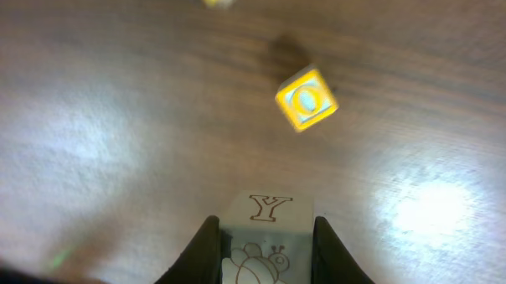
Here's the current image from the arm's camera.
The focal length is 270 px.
Break down the path from the hand to the block near (x=266, y=221) into its three gripper-frame parts. Reply in plain English. Should be 0.1 cm to the right, 1.0 cm up and 0.6 cm back.
